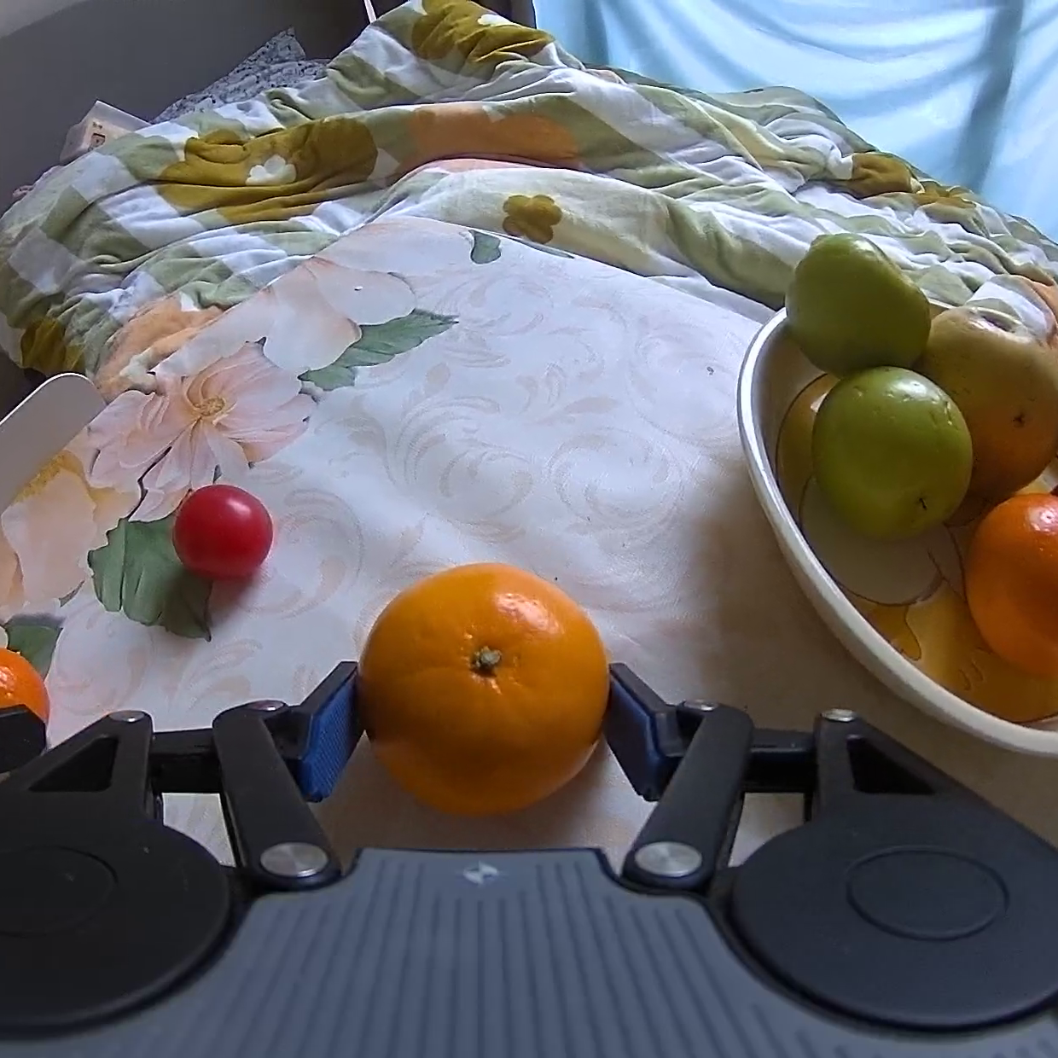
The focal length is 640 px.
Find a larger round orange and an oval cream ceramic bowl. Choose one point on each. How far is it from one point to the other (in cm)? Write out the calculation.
Larger round orange: pixel (483, 688), depth ≈ 10.8 cm
Oval cream ceramic bowl: pixel (888, 675), depth ≈ 12.6 cm
Gap in the image plane ≈ 9.7 cm
Depth gap = 12.6 − 10.8 = 1.8 cm
Total distance = √(gap in the image plane² + depth gap²) = √(9.7² + 1.8²) = 9.9 cm
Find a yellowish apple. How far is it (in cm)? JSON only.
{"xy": [1008, 402], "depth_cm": 14.3}
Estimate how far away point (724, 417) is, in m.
0.21
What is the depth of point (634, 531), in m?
0.19
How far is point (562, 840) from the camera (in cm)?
13.8
